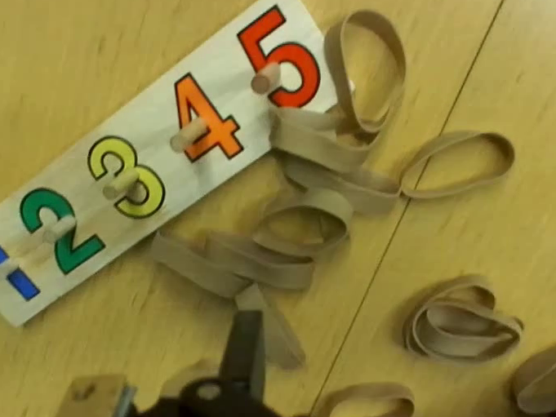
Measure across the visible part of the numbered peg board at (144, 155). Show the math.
Physical span ≈ 5.2 cm
Edges: (113, 114), (185, 208)
Apparent span = √((185 − 113)² + (208 − 114)²) = 118 px
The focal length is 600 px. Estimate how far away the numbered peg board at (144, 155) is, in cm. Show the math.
Distance = focal length × physical span ÷ apparent span = 600 × 5.2 ÷ 118 = 26.4 cm
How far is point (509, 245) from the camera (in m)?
0.294
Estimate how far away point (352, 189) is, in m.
0.285
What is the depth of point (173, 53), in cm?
27.1
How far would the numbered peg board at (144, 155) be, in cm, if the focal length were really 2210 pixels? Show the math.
Distance = focal length × physical span ÷ apparent span = 2210 × 5.2 ÷ 118 = 97.4 cm
